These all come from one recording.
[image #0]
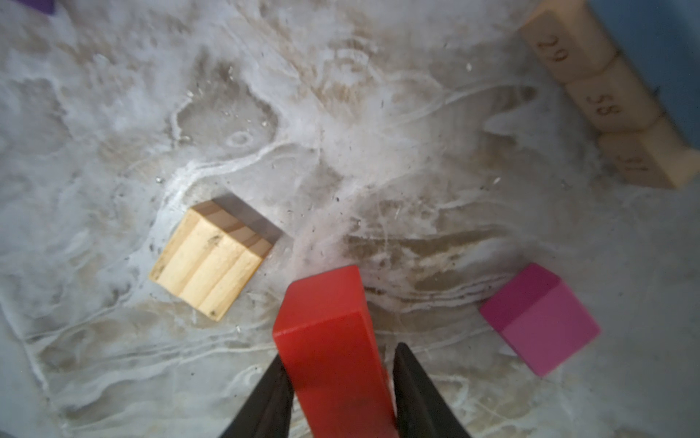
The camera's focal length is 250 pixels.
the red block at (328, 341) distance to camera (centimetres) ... 7.7
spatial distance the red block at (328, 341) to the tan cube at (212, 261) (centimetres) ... 4.8
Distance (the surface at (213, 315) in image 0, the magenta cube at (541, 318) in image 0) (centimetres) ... 12.3
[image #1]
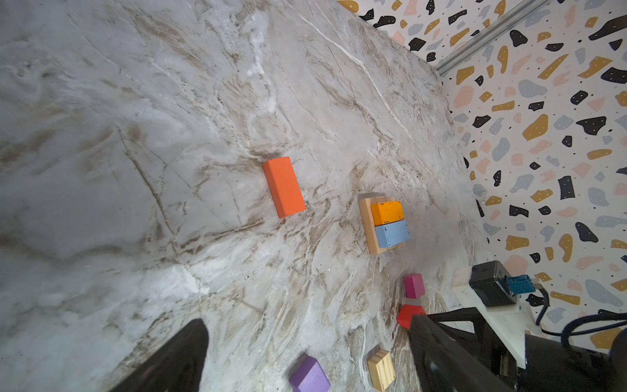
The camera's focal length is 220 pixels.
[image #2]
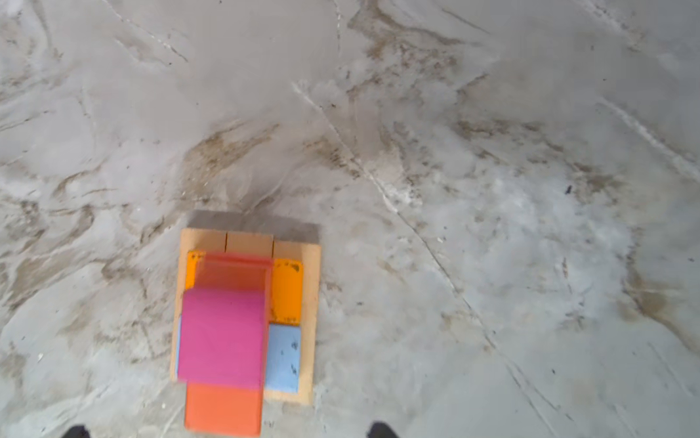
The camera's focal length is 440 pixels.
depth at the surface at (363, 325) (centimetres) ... 25.0
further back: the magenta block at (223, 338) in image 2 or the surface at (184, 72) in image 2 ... surface at (184, 72) in image 2
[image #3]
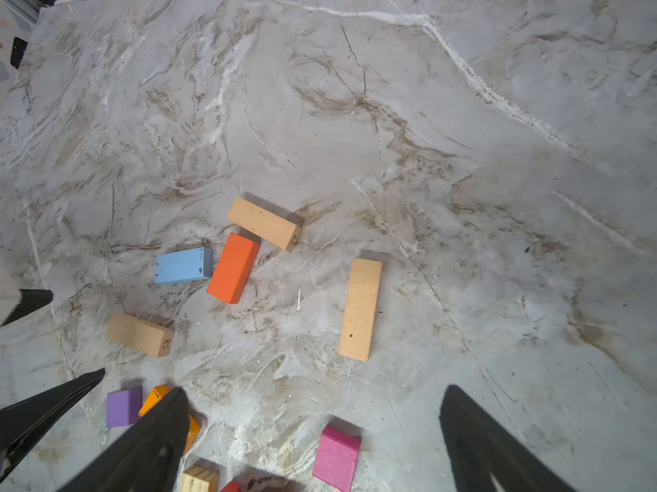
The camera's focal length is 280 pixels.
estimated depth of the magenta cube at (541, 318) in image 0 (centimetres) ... 9.3
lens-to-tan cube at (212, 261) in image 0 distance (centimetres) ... 8.6
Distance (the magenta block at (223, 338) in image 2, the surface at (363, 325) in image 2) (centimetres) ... 11.2
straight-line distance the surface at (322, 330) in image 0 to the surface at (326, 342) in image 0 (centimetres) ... 0.4
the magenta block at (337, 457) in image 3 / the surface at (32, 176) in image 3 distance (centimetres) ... 55.3
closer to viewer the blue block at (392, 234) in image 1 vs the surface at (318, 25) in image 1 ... blue block at (392, 234) in image 1
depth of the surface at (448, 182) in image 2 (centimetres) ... 26.0
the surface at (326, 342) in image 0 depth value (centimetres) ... 7.7
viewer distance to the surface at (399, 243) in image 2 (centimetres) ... 25.4
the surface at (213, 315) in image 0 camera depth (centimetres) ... 9.0
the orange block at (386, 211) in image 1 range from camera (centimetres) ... 31.7
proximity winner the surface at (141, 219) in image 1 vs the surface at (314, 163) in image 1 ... surface at (141, 219) in image 1
